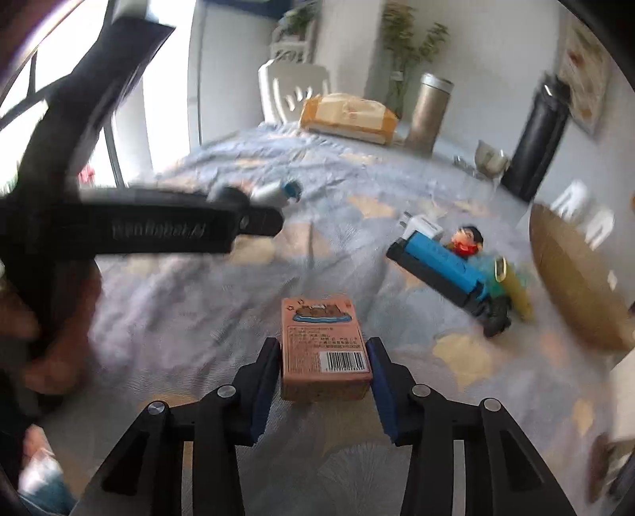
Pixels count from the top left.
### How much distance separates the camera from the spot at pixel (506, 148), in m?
Somewhere near 0.673 m.

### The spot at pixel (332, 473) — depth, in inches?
About 3.7 in from the camera.

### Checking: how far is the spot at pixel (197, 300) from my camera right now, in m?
Depth: 0.149 m.

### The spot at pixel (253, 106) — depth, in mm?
Its depth is about 906 mm.

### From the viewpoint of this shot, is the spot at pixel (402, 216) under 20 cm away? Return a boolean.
false

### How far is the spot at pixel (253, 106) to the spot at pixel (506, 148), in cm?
About 114.0 cm, straight-line.

